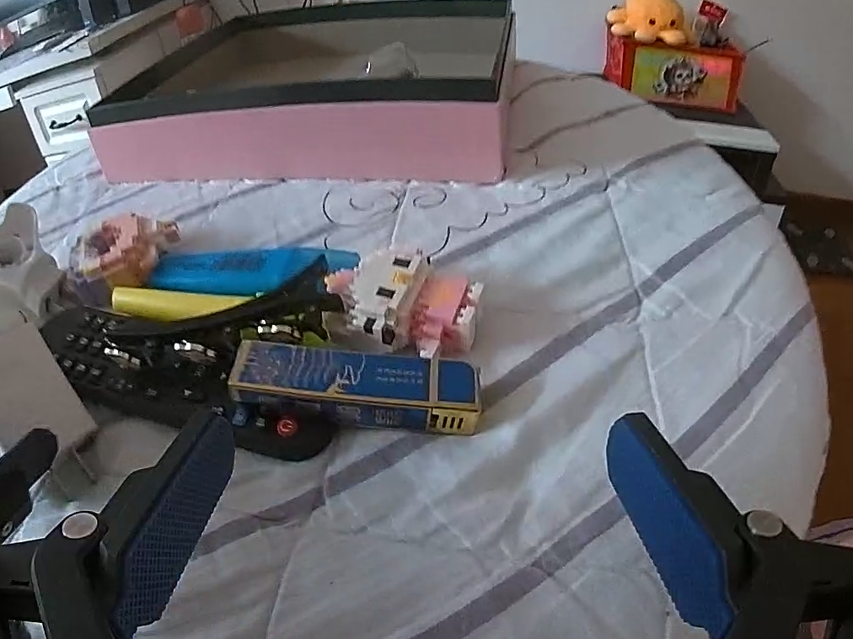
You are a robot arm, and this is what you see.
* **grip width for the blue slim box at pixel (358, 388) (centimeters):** 2.3
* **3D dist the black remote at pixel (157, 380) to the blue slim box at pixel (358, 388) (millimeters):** 79
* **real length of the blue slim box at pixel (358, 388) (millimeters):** 78
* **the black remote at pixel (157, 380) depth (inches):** 6.7
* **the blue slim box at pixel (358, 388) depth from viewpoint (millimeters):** 155
